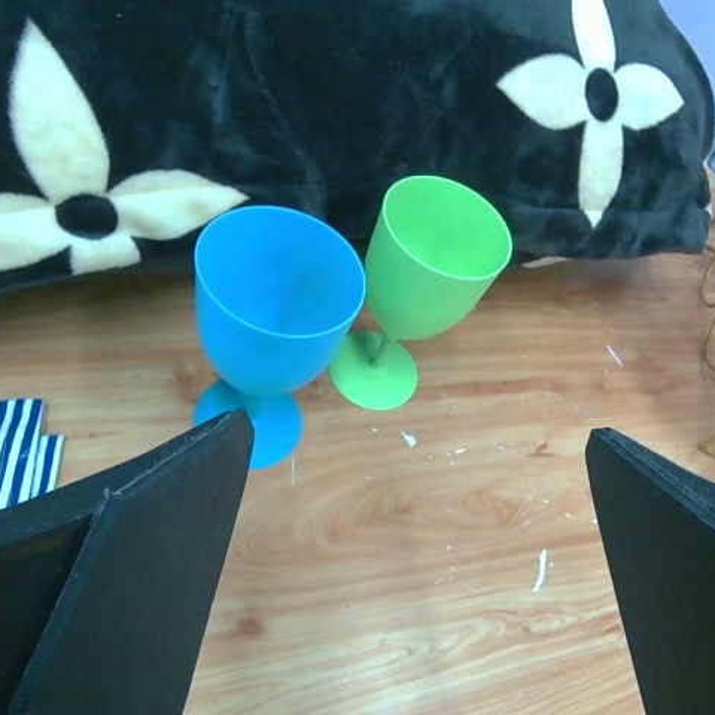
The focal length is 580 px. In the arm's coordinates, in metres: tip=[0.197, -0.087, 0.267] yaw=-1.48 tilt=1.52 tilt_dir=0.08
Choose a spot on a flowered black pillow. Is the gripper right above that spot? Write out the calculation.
Flowered black pillow: pixel (102, 127)
Where the gripper would land: (275, 638)
Error right in the picture ≈ -0.153 m
Error up in the picture ≈ 0.207 m
Picture right, in the arm's axes = (cos(yaw), sin(yaw)) = (cos(-1.48), sin(-1.48)) = (0.091, -0.996)
Picture up, in the arm's axes = (-sin(yaw), cos(yaw)) = (0.996, 0.091)
Move = error right × picture right + error up × picture up = -0.153 × (0.091, -0.996) + 0.207 × (0.996, 0.091) = (0.192, 0.171) m
Goal = tip + move = (0.197, -0.087) + (0.192, 0.171) = (0.389, 0.084) m
Distance to move = √(0.192² + 0.171²) = 0.257 m
Lined up (within 0.02 m)? 0.257 ≥ 0.02, so no
